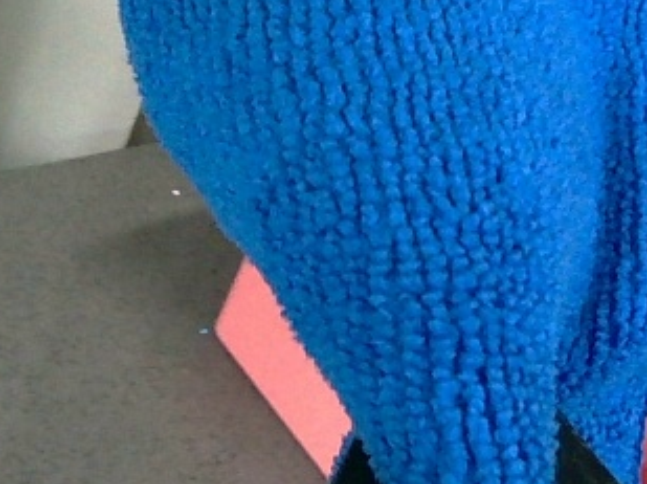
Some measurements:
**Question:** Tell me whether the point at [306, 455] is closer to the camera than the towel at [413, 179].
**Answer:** no

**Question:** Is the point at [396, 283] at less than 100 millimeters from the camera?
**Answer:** yes

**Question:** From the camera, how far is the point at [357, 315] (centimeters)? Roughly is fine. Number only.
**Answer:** 7

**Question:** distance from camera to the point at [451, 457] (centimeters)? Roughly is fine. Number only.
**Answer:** 7

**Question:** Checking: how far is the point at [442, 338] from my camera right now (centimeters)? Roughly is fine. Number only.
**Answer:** 7

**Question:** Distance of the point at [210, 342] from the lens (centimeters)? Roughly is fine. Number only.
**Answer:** 56

